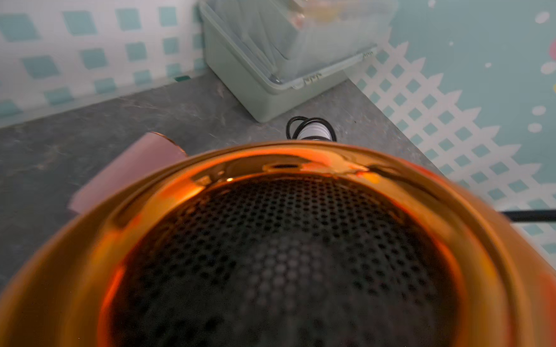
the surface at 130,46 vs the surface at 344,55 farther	the surface at 344,55
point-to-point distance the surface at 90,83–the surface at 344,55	47.1 cm
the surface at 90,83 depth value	36.0 cm
